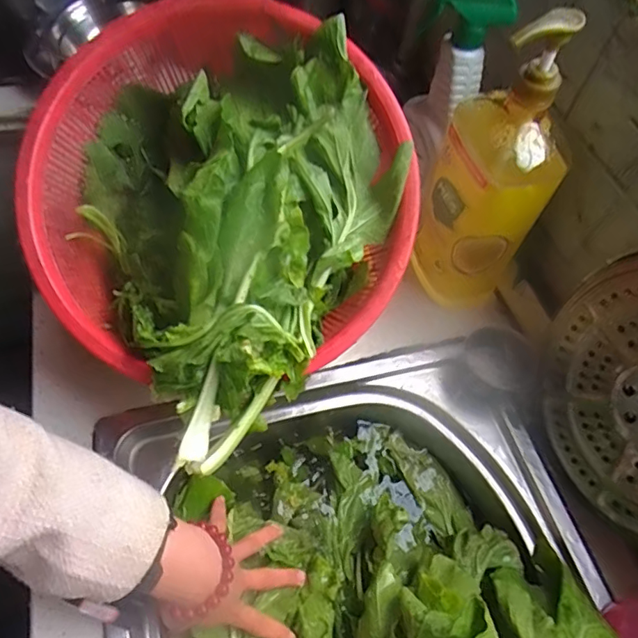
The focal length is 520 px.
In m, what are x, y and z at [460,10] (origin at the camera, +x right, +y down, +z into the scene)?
(0.132, -0.288, 0.505)

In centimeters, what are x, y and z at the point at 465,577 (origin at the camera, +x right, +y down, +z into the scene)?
(12.6, 22.4, 44.9)

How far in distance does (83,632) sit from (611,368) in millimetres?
503

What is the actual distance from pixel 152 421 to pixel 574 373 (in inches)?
16.12

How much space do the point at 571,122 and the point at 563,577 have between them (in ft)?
1.318

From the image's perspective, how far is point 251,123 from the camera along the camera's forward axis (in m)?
0.475

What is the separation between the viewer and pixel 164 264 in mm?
474

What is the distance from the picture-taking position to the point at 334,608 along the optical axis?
1.585ft

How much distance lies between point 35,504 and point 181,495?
24.1 centimetres

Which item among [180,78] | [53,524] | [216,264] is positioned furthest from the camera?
[180,78]

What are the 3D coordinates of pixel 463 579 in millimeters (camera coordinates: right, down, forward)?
(124, 225, 448)

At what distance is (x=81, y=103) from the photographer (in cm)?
47.4

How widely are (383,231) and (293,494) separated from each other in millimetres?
282

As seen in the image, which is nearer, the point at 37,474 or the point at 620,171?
the point at 37,474

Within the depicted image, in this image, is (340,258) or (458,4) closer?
(340,258)

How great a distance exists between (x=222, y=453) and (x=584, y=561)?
347mm

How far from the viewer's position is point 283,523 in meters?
0.532

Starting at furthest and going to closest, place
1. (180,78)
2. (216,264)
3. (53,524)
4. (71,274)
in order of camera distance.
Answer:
(180,78) → (71,274) → (216,264) → (53,524)

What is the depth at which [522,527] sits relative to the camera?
49.4cm

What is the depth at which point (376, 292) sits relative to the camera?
0.440m

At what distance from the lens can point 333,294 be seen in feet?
1.582

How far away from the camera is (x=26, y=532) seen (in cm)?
28.2

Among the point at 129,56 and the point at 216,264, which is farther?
the point at 129,56
